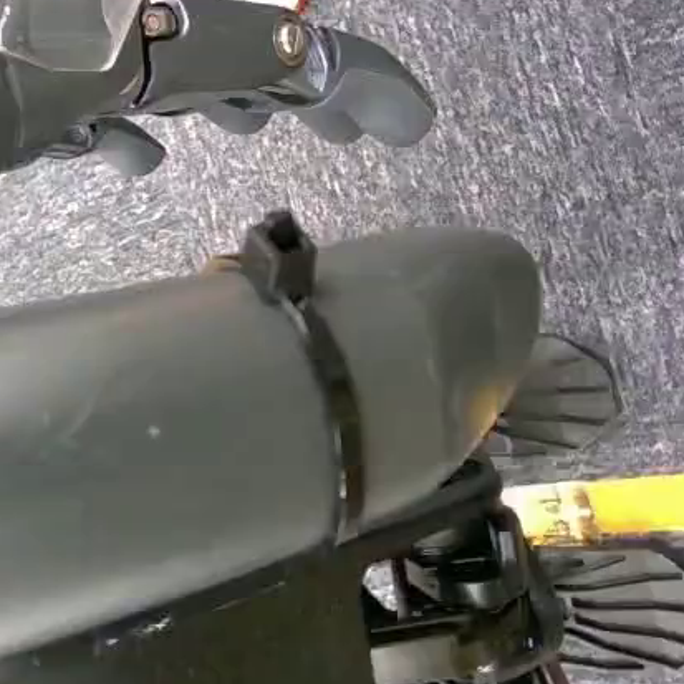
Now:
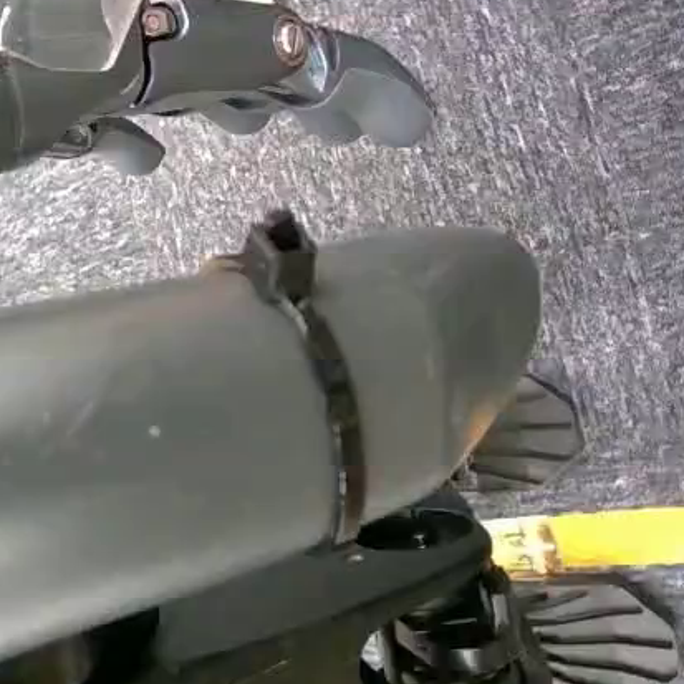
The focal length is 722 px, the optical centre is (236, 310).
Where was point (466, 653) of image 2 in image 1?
[471, 587]
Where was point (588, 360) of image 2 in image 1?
[626, 322]
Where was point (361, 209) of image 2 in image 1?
[394, 174]
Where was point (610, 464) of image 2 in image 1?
[648, 428]
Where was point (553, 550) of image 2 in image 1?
[590, 516]
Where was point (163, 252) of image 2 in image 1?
[198, 224]
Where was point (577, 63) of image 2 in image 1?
[614, 17]
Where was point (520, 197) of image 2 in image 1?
[556, 158]
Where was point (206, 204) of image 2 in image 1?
[239, 174]
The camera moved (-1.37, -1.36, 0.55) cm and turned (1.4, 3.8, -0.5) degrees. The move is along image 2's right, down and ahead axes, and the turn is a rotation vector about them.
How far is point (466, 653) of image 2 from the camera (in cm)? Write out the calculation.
Same point in image 1: (471, 587)
Lens distortion: small
Without the rotation = (471, 587) rotated by (-1.4, -3.8, 0.5) degrees = (419, 604)
Parallax in y = 604 - 653 = -49 px
Pixels from centre = 604 - 310 = 294 px
Depth = (focal length × move down - pixels from centre × move ahead) / parallax = (722 × (-1.36) - 294 × 0.55) / (-49) = (-981.92 - 161.7) / (-49) = -1143.62 / (-49) = 23.3 cm
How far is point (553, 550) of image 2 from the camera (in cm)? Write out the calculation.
Same point in image 1: (590, 516)
Lens distortion: small
Without the rotation = (590, 516) rotated by (-1.4, -3.8, 0.5) degrees = (533, 532)
Parallax in x = 533 - 553 = -20 px
Pixels from centre = 533 - 236 = 297 px
Depth = (focal length × move right - pixels from centre × move ahead) / parallax = (722 × (-1.37) - 297 × 0.55) / (-20) = (-989.14 - 163.35) / (-20) = -1152.49 / (-20) = 57.6 cm
